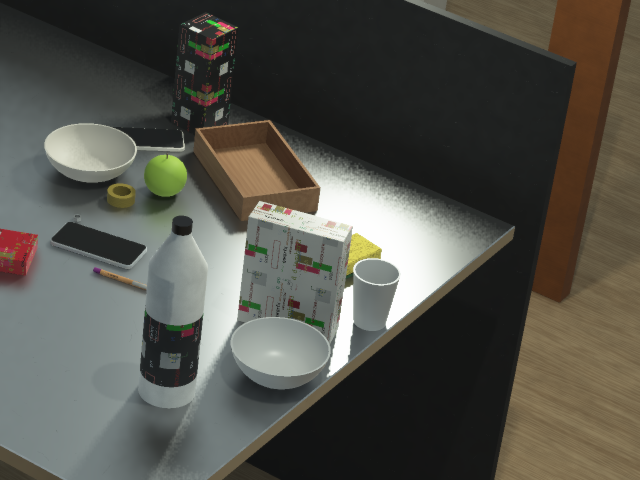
Let me know the depth of the phone at (155,139). No need to be exact. Tell me briefly.
=> I'd say 4.1 m.
How long would a straight line from the box at (204,73) to the bottle at (173,319) be? No need to be exact. Tell me briefly.
=> approx 0.8 m
Measure how far the phone at (155,139) and point (530,473) are from each other. No need to be exact. Tell me briefly.
=> Roughly 1.3 m in a straight line.
